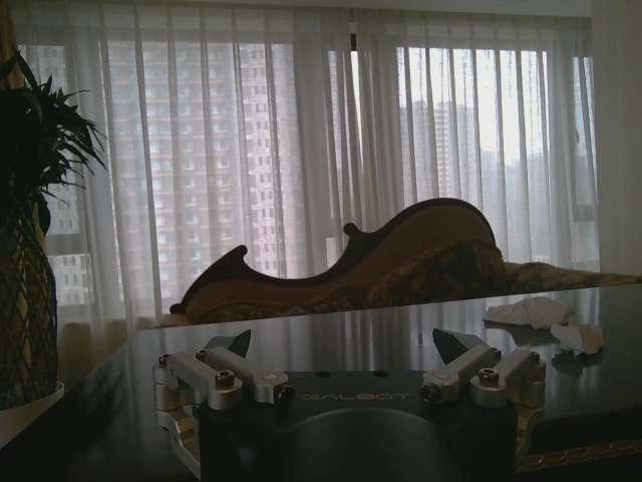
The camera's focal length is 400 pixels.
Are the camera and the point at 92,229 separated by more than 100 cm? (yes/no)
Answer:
yes
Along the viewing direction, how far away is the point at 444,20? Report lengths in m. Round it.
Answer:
about 2.68 m
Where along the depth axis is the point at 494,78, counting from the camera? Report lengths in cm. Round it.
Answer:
about 276 cm
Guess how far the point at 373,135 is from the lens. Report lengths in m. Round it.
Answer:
about 2.62 m
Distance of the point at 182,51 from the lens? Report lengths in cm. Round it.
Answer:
about 237 cm
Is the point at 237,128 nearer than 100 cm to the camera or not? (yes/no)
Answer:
no
